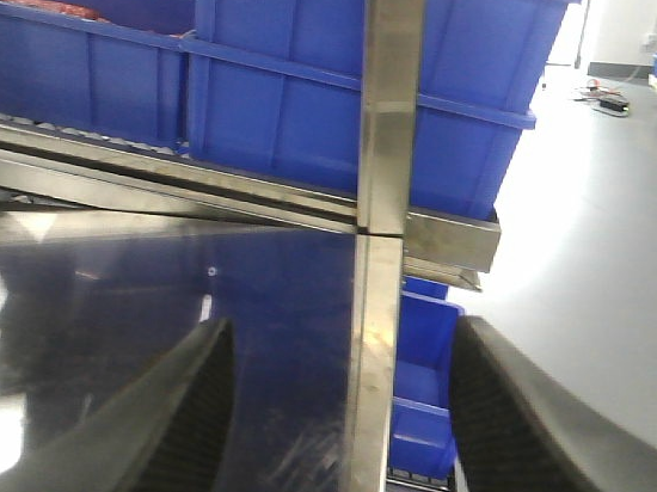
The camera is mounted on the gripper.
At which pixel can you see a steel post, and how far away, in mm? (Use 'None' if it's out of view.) [386, 125], 696 mm
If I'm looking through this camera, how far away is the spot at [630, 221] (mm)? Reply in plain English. Along the camera's viewing axis, the spot at [630, 221] is 2421 mm out.
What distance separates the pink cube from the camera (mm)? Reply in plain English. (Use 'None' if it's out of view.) None
